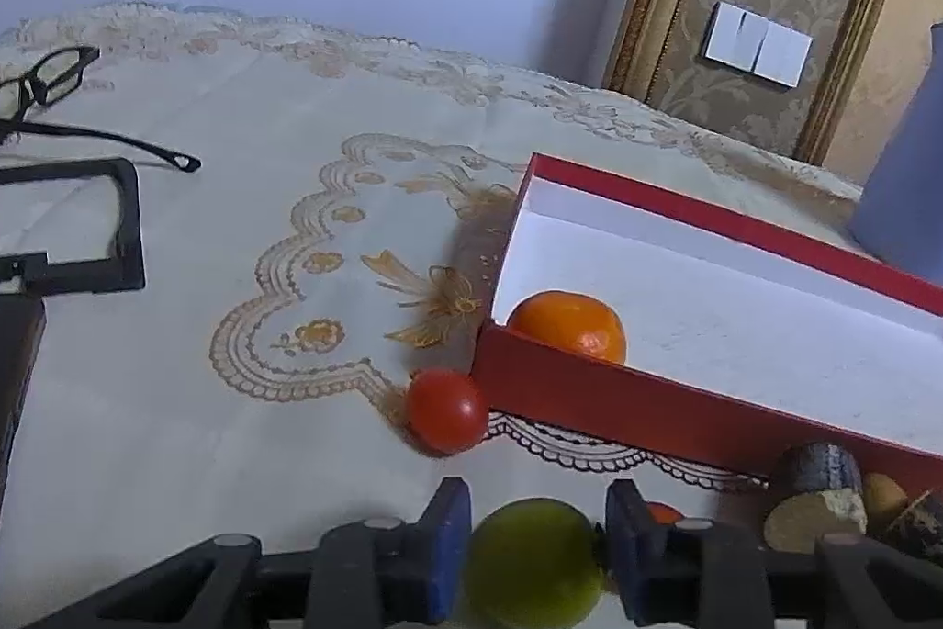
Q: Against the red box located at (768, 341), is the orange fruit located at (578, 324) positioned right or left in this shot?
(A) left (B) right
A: A
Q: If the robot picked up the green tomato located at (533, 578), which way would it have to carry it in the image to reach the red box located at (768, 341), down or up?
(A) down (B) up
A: B
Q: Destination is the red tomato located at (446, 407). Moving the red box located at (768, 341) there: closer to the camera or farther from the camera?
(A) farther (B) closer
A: B
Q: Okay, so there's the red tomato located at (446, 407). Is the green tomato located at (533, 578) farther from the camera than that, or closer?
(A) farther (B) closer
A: B
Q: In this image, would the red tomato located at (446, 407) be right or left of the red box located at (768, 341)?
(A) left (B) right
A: A
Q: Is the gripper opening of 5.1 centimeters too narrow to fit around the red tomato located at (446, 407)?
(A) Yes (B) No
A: B
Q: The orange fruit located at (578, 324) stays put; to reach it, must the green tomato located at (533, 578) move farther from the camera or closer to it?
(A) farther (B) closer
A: A
